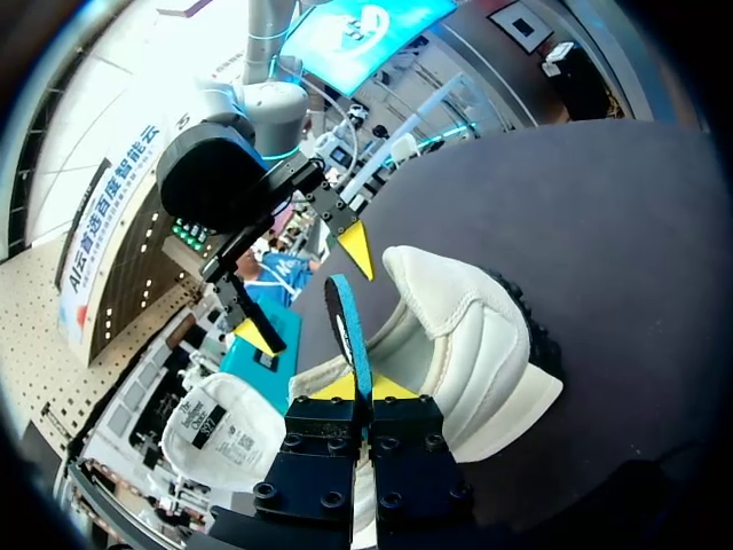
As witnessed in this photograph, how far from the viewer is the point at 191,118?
14.8cm

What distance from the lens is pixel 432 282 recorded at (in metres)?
0.097

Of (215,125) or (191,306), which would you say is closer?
(215,125)

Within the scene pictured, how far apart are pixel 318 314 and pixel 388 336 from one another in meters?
0.462

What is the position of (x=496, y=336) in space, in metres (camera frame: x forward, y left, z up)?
(0.094, -0.058, -0.025)

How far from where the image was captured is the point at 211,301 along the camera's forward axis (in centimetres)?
658.6

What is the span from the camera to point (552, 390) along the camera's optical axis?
9.7cm

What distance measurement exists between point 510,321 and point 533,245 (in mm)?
131

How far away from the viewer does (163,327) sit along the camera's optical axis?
16.569ft

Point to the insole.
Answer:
(347, 322)

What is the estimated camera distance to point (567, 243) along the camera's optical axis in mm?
148

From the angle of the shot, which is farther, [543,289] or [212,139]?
[543,289]

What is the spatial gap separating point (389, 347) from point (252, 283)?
4.351 feet

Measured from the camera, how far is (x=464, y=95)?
1.970m

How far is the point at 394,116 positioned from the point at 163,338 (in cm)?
766.7

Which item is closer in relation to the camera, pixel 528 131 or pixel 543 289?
pixel 543 289

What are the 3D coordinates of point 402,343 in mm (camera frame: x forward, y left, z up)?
(152, -24, -40)

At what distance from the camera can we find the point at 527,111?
1.092 metres
